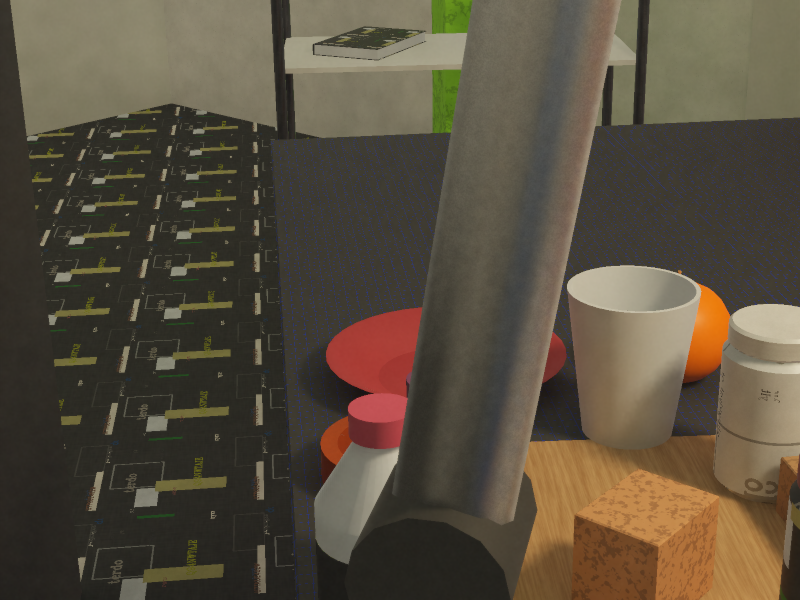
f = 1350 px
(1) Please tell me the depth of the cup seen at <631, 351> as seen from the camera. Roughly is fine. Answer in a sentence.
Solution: That's 862 millimetres.
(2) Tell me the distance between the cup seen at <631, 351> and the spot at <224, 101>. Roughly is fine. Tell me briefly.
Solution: Looks like 3761 millimetres.
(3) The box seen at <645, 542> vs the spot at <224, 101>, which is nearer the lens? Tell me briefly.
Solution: Closer: the box seen at <645, 542>
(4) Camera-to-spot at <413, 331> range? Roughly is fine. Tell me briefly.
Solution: 1061 millimetres from the camera.
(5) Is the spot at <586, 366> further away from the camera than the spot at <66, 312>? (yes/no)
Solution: no
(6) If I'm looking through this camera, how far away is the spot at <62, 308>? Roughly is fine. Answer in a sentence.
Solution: The depth is 2897 millimetres.
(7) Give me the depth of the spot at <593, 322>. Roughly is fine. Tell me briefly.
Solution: About 865 millimetres from the camera.
